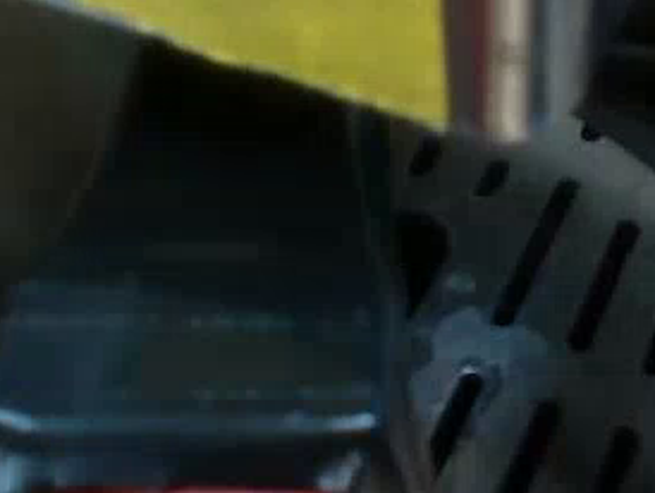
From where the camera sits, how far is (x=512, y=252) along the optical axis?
0.970 feet

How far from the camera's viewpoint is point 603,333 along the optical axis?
28.1 cm

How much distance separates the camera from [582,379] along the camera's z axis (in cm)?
27.4

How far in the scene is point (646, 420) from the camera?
26.7 centimetres

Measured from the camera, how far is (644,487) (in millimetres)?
258

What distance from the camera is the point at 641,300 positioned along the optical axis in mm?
286

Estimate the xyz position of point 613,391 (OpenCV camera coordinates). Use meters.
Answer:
(0.054, 0.028, 0.272)

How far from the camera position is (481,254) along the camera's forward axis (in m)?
0.296

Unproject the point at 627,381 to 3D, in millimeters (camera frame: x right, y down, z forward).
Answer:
(57, 26, 273)

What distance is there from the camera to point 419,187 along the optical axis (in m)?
0.309

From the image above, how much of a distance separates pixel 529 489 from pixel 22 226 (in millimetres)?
99

